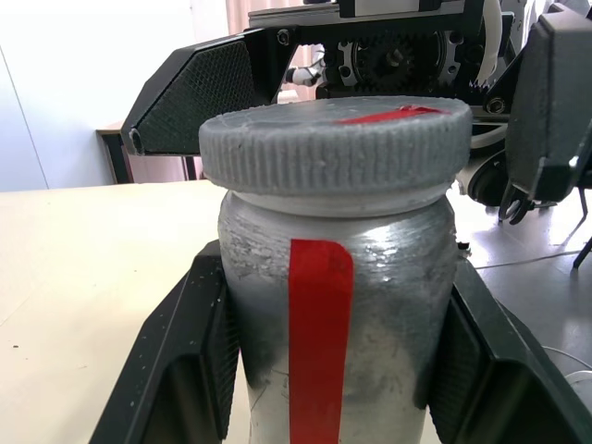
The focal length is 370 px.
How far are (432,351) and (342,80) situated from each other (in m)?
0.100

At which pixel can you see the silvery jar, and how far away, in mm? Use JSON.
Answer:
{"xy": [333, 306], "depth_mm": 59}

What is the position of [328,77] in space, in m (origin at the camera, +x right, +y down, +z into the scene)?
(0.010, -0.052, 0.133)

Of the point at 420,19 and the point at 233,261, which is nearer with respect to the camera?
the point at 233,261

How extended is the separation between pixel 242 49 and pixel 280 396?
0.089 m

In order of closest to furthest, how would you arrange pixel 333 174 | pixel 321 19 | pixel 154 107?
pixel 333 174
pixel 154 107
pixel 321 19

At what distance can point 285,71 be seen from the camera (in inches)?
4.83

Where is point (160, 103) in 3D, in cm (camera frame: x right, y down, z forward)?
(-3.0, -2.5, 7.9)

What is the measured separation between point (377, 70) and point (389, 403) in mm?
104

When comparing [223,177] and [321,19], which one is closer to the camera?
[223,177]

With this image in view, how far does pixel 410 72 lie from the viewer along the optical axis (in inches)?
4.90

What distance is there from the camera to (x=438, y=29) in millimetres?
106

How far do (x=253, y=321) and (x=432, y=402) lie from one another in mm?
41

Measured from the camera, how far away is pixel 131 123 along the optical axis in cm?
7.6

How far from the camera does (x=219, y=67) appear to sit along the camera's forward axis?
0.095 m

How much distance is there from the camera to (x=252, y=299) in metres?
0.065

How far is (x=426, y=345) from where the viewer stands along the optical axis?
0.219ft

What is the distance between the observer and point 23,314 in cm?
35.4
